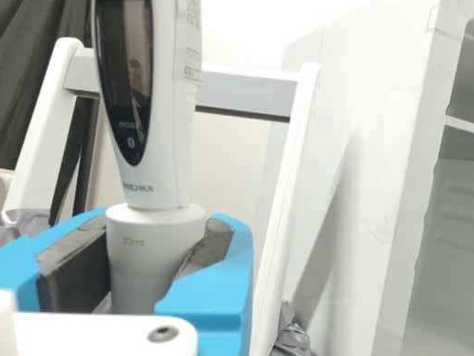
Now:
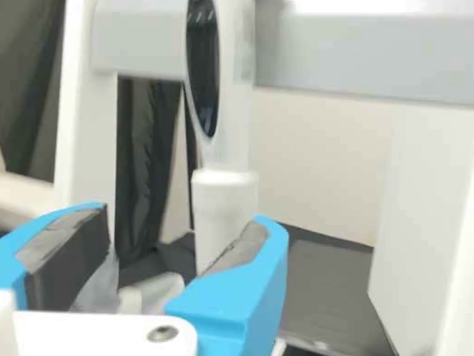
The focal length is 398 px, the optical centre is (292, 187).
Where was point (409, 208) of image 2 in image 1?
[270, 224]
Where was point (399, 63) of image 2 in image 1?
[254, 98]
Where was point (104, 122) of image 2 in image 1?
[63, 126]
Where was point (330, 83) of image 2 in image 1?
[219, 105]
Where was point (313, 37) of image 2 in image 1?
[211, 82]
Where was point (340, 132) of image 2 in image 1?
[226, 209]
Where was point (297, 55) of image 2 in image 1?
[202, 90]
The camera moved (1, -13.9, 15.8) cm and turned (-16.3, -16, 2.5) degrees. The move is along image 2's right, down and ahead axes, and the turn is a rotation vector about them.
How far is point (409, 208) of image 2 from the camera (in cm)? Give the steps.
Same point in image 1: (270, 224)
Lens distortion: small
Without the rotation = (270, 224) rotated by (16.3, 16, -2.5) degrees = (383, 107)
Disparity in y = 107 − 208 = -101 px
Pixels from centre = 107 − 187 = -80 px
Depth = (focal length × move down − pixels from centre × move ahead) ÷ disparity = (398 × (-13.9) − (-80) × 15.8) ÷ (-101) = (-5532.2 − (-1264)) ÷ (-101) = -4268.2 ÷ (-101) = 42.3 cm
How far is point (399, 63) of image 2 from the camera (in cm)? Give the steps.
Same point in image 1: (254, 98)
Lens distortion: small
Without the rotation = (254, 98) rotated by (16.3, 16, -2.5) degrees = (362, -36)
Disparity in y = -36 − 63 = -99 px
Pixels from centre = -36 − 187 = -223 px
Depth = (focal length × move down − pixels from centre × move ahead) ÷ disparity = (398 × (-13.9) − (-223) × 15.8) ÷ (-99) = (-5532.2 − (-3523.4)) ÷ (-99) = -2008.8 ÷ (-99) = 20.3 cm
